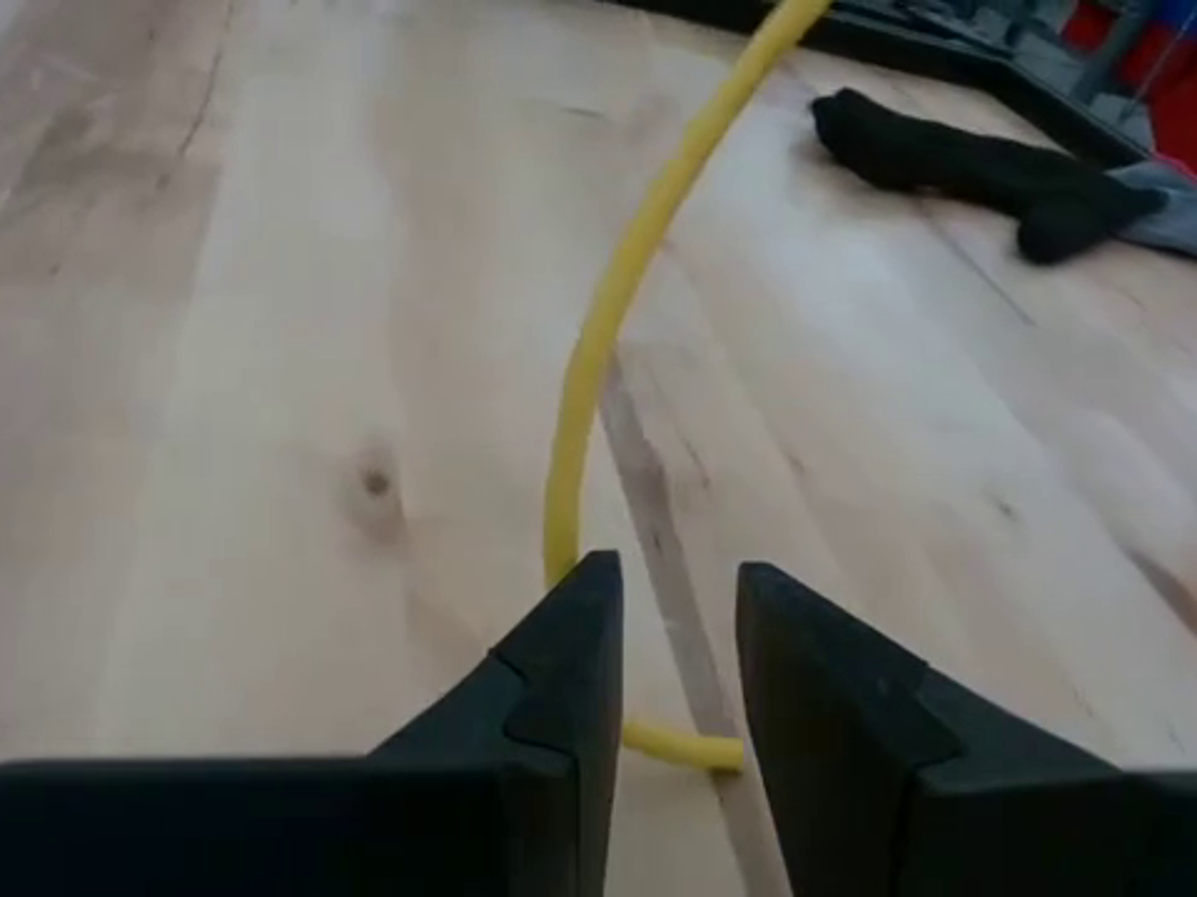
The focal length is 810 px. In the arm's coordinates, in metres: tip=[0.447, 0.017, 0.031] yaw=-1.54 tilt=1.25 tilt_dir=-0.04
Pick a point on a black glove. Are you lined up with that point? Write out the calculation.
Black glove: pixel (978, 153)
Spot straight below the gripper: (627, 724)
Gap right in the picture ≈ 0.170 m
Gap up in the picture ≈ 0.309 m
Picture right, in the arm's axes = (cos(yaw), sin(yaw)) = (cos(-1.54), sin(-1.54)) = (0.031, -1.000)
Picture up, in the arm's axes = (-sin(yaw), cos(yaw)) = (1.000, 0.031)
Move = gap right × picture right + gap up × picture up = 0.170 × (0.031, -1.000) + 0.309 × (1.000, 0.031) = (0.314, -0.160) m
Target = tip + move = (0.447, 0.017) + (0.314, -0.160) = (0.761, -0.143) m
Length of the move = √(0.314² + (-0.160)²) = 0.352 m
Lined up (within 0.02 m)? 0.352 ≥ 0.02, so no
